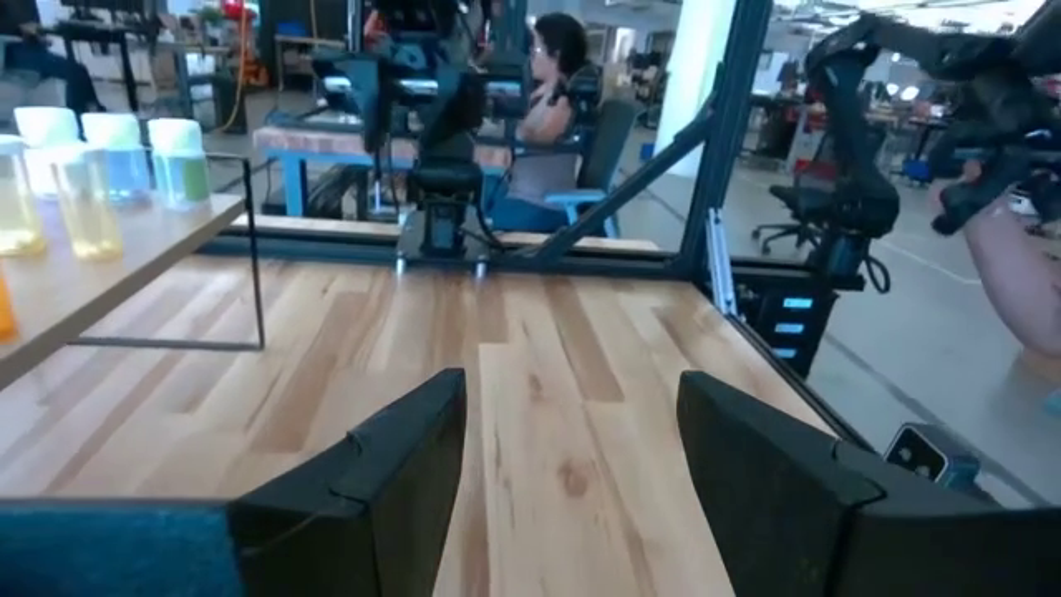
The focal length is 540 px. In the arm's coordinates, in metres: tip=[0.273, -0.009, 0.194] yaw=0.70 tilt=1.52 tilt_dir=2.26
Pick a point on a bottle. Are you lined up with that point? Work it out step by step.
Bottle: pixel (78, 163)
Going straight down, the gripper lands: below the image
Error right in the image ≈ -0.258 m
Error up in the image ≈ 0.200 m
Image right, in the arm's axes = (cos(yaw), sin(yaw)) = (cos(0.70), sin(0.70)) = (0.765, 0.644)
Image up, in the arm's axes = (-sin(yaw), cos(yaw)) = (-0.644, 0.765)
Move = error right × image right + error up × image up = -0.258 × (0.765, 0.644) + 0.200 × (-0.644, 0.765) = (-0.326, -0.013) m
Goal = tip + move = (0.273, -0.009) + (-0.326, -0.013) = (-0.053, -0.022) m
Length of the move = √((-0.326)² + (-0.013)²) = 0.326 m
Lined up (within 0.02 m)? 0.326 ≥ 0.02, so no
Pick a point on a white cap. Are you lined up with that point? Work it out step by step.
White cap: pixel (111, 130)
Going straight down, the gripper lands: below the image
Error right in the image ≈ -0.314 m
Error up in the image ≈ 0.304 m
Image right, in the arm's axes = (cos(yaw), sin(yaw)) = (cos(0.70), sin(0.70)) = (0.765, 0.644)
Image up, in the arm's axes = (-sin(yaw), cos(yaw)) = (-0.644, 0.765)
Move = error right × image right + error up × image up = -0.314 × (0.765, 0.644) + 0.304 × (-0.644, 0.765) = (-0.436, 0.030) m
Goal = tip + move = (0.273, -0.009) + (-0.436, 0.030) = (-0.163, 0.021) m
Length of the move = √((-0.436)² + 0.030²) = 0.437 m
Lined up (within 0.02 m)? 0.437 ≥ 0.02, so no
